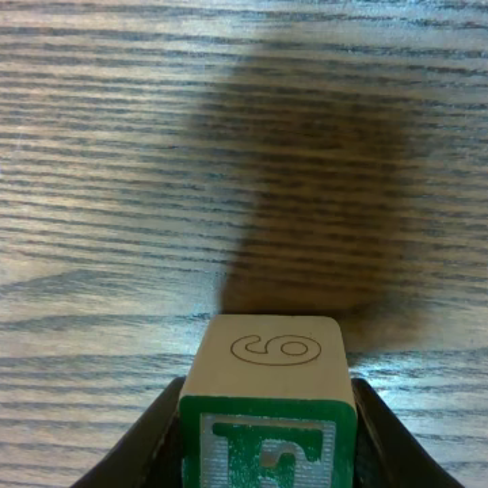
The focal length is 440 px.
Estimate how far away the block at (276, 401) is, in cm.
7.3
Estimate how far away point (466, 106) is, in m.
0.08
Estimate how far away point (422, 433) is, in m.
0.11
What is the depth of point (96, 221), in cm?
10.4
